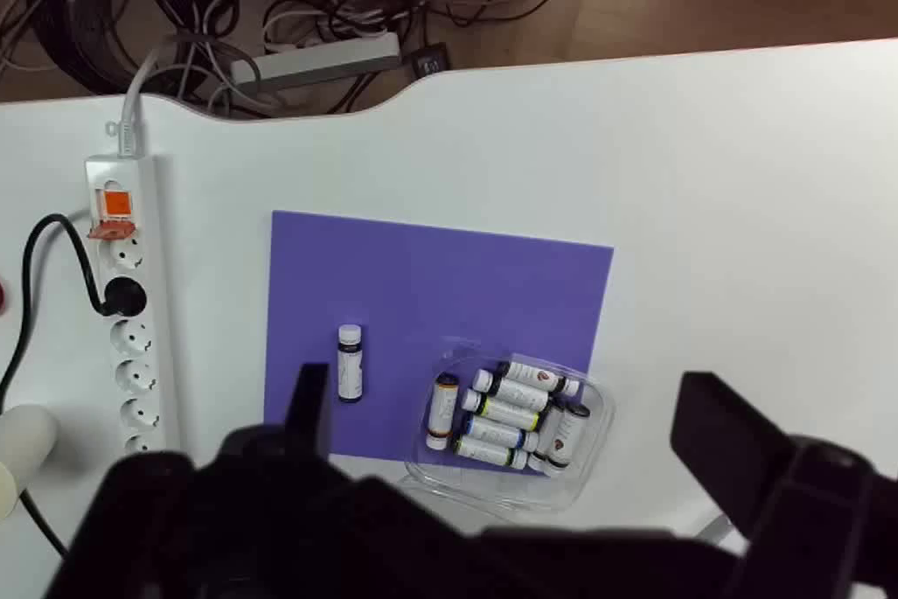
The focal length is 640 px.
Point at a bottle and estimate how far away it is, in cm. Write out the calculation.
Pixel: (505, 390)
Endpoints: (475, 378), (546, 404)
Size in the image = sqrt((546 - 475)**2 + (404 - 378)**2) = 76 px
Actual size ~ 7.6 cm
Depth = focal length * actual size / size in the image = 640 * 7.6 / 76 = 64.0 cm
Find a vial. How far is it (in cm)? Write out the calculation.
Pixel: (350, 335)
Endpoints: (350, 324), (350, 402)
Size in the image = 402 - 324 = 78 px
Actual size ~ 8.1 cm
Depth = focal length * actual size / size in the image = 640 * 8.1 / 78 = 66.5 cm
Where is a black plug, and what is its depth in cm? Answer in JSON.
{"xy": [124, 294], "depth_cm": 59.3}
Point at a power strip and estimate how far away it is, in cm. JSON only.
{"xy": [121, 176], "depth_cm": 56.2}
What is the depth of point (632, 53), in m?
1.217
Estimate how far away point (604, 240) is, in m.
0.607
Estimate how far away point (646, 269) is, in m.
0.615
